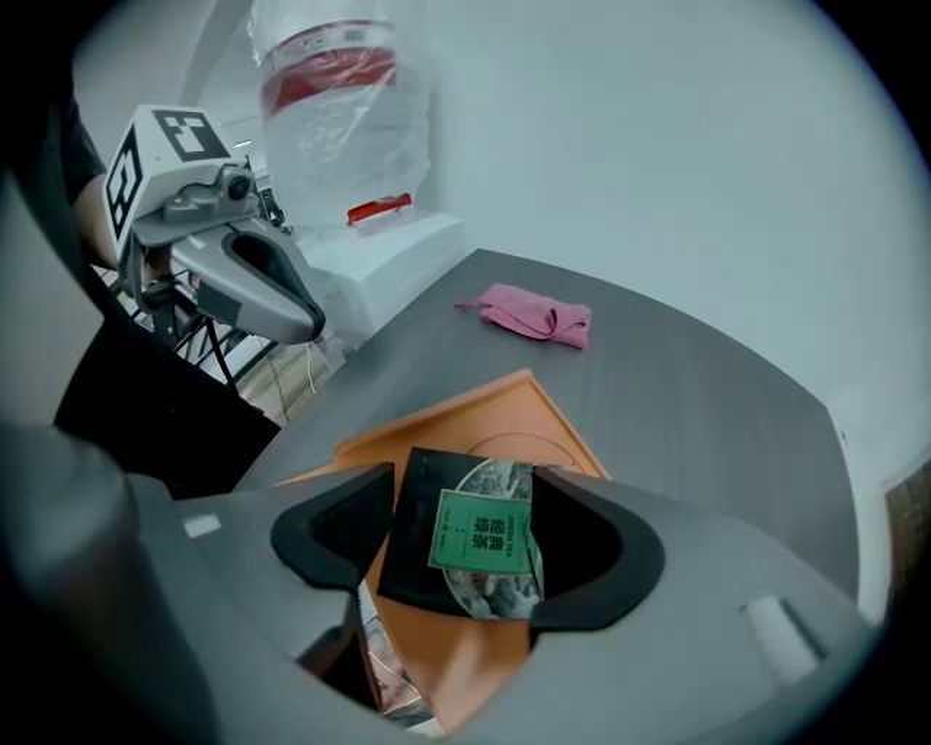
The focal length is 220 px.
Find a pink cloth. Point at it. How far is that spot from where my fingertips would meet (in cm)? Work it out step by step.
Where the fingertips would meet: pixel (451, 465), depth: about 10.7 cm
Pink cloth: pixel (534, 316), depth: about 27.8 cm
Ahead = object depth - fingertip depth = 27.8 - 10.7 = 17.1 cm
Right of the fingertips: about 9.8 cm
Down from the fingertips: about -11.2 cm
Straight-line distance = sqrt(ahead^2 + right^2 + down^2) = sqrt(17.1^2 + 9.8^2 + (-11.2)^2) = 22.7 cm
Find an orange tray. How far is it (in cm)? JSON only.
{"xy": [518, 425], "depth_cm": 12.6}
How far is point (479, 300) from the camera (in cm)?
30.5
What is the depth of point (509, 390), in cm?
13.9
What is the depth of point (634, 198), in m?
0.266
